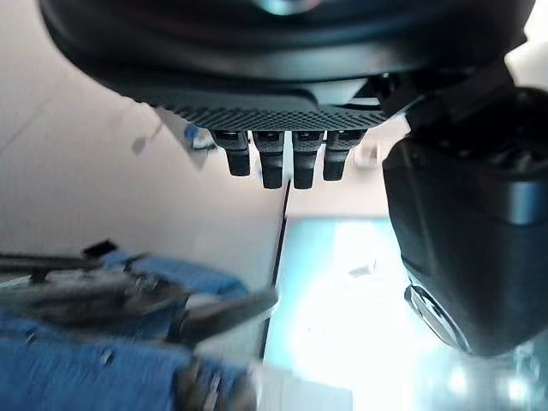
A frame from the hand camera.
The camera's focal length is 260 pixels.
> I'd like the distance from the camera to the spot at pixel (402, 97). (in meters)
0.056 meters
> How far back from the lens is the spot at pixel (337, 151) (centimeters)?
14.0 centimeters
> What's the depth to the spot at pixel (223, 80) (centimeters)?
5.2 centimeters
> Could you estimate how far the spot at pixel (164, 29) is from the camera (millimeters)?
44 millimeters
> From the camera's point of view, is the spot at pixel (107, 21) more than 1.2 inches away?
Yes
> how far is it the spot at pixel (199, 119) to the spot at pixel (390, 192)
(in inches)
2.3 inches
